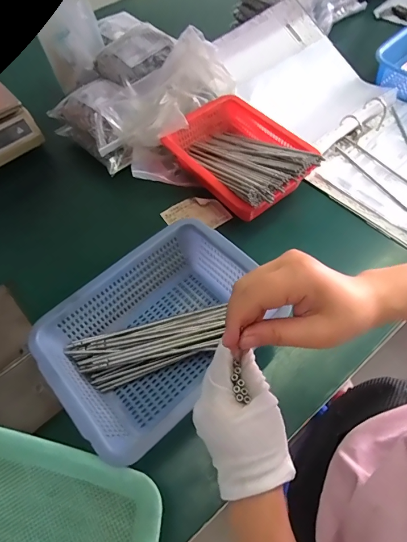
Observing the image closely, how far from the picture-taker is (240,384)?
0.28 m

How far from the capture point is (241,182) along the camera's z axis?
597mm

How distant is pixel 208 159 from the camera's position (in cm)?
67.8

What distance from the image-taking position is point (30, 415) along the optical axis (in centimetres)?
50.1

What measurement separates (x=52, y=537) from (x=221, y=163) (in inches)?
23.75

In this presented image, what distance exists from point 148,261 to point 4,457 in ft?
1.07

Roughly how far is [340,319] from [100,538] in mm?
412

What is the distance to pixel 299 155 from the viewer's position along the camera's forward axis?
61.1 cm

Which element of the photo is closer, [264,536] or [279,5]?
[264,536]

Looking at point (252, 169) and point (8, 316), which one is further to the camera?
point (252, 169)

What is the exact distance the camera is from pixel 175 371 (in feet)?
1.76

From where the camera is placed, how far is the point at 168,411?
1.686ft

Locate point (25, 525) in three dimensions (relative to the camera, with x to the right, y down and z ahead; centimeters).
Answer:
(-22.1, 31.6, 44.9)

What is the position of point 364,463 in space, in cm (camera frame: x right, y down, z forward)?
(15.9, 19.0, 35.7)

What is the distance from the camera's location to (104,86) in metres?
0.72

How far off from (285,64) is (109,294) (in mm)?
644

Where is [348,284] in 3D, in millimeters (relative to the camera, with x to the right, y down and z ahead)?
(105, 10, 261)

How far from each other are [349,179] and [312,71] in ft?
0.98

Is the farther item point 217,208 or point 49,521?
point 217,208

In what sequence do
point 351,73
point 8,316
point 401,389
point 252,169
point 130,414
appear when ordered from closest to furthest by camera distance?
point 401,389
point 130,414
point 8,316
point 252,169
point 351,73

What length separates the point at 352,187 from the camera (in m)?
0.68

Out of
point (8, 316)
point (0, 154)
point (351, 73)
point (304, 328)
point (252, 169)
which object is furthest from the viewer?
point (351, 73)

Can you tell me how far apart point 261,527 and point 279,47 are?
3.046 feet
